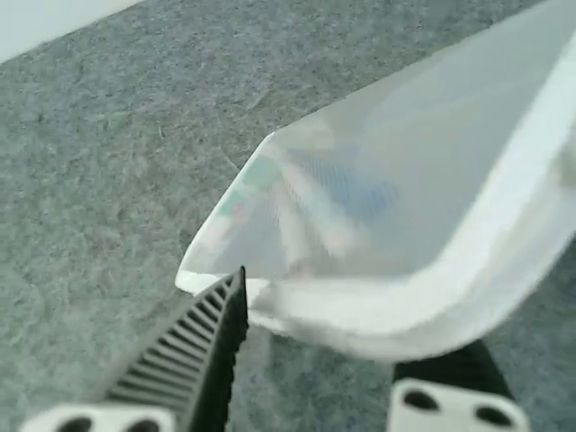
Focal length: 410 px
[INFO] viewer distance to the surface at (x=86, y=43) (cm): 34.2
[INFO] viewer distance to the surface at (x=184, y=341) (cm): 9.4
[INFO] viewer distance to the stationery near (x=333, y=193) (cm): 24.0
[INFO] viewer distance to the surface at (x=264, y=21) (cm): 33.0
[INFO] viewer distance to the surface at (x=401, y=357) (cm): 8.7
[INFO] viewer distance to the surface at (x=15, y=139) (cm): 30.8
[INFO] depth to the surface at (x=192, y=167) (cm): 27.9
